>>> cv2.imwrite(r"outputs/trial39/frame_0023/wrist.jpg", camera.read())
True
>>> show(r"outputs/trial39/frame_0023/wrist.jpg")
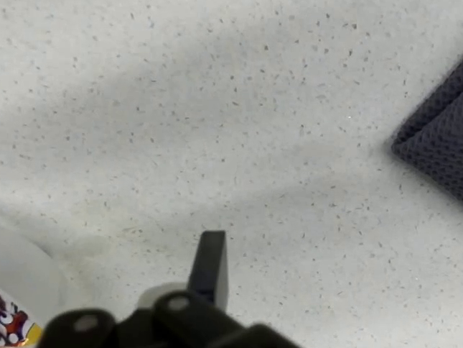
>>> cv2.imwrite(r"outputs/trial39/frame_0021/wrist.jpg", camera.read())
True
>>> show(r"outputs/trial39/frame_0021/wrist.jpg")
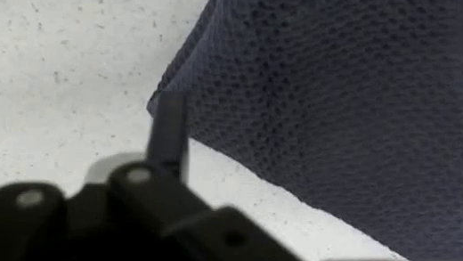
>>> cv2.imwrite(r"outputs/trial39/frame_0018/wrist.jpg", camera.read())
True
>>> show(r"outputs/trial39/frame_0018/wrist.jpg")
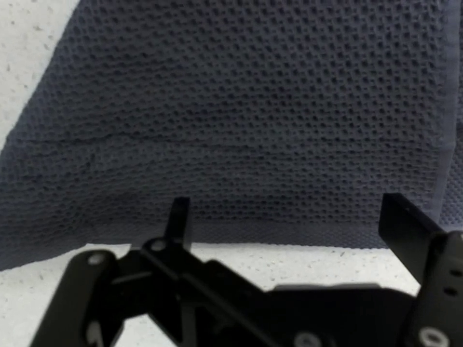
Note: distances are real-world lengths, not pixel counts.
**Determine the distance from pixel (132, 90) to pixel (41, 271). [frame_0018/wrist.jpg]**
~6.9 in.

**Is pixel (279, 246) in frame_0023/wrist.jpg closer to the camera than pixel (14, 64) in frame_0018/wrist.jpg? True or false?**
False.

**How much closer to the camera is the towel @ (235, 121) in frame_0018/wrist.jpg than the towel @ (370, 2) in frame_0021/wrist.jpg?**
2.3 in.

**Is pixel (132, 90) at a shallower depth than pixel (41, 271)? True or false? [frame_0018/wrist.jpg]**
True.

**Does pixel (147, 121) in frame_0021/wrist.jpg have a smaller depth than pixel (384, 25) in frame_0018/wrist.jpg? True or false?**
False.

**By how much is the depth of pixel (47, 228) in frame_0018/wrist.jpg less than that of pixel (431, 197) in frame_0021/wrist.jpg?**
3.7 in.

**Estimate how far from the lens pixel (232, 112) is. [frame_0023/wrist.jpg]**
~12.6 in.

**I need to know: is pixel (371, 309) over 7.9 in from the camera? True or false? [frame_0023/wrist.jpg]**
True.

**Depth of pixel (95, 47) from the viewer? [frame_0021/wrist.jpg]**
~12.3 in.

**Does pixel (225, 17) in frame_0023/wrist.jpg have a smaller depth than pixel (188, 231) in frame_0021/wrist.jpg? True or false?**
False.

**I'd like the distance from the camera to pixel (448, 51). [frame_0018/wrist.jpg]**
~6.6 in.

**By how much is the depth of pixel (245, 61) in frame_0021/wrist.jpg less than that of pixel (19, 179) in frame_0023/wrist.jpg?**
4.4 in.

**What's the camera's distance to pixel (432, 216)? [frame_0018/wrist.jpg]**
~8.3 in.

